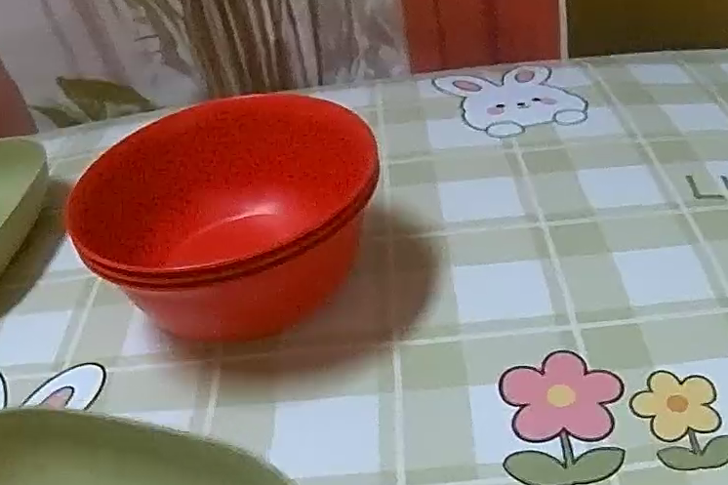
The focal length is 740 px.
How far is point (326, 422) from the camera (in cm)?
26.3
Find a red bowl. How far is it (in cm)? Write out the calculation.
Location: (241, 307)
Opposite edges: (151, 319), (352, 262)
Size in the image = sqrt((352 - 151)**2 + (319 - 262)**2) = 209 px
Physical size ~ 7.9 cm
Depth = focal length * physical size / size in the image = 740 * 7.9 / 209 = 28.0 cm
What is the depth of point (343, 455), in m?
0.251
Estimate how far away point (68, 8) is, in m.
0.477
